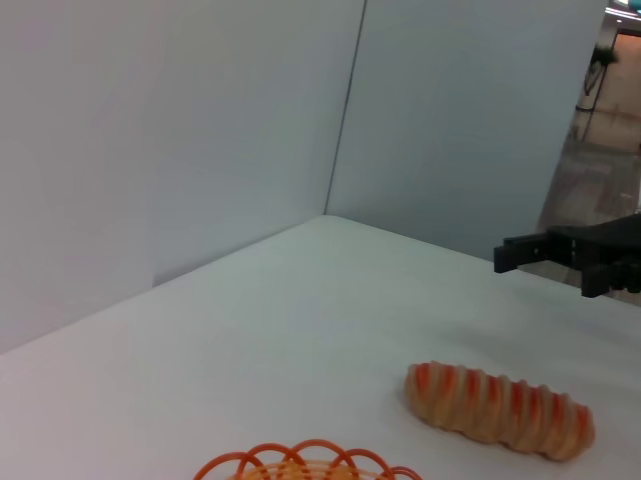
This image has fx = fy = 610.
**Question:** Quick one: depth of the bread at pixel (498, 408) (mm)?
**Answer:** I'd estimate 437mm.

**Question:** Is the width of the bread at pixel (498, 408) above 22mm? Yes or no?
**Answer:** Yes.

